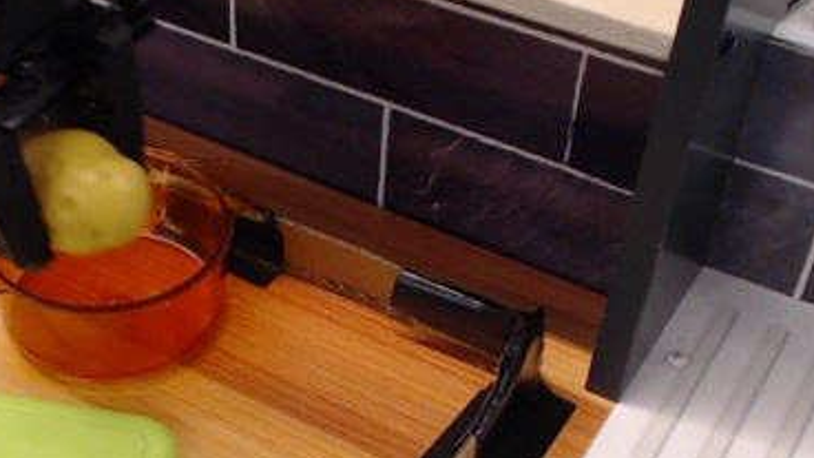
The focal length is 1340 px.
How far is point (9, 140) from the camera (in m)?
0.356
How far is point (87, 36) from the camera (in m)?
0.381
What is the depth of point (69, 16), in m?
0.380
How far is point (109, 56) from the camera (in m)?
0.378
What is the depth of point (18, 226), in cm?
37.1
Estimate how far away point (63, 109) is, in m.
0.403
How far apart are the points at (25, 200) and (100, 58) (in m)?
0.046
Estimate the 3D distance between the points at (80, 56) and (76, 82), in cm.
0.8
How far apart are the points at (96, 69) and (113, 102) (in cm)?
1.1
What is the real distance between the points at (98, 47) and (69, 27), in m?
0.011
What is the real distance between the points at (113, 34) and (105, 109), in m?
0.023
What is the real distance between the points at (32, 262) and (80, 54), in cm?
6.0
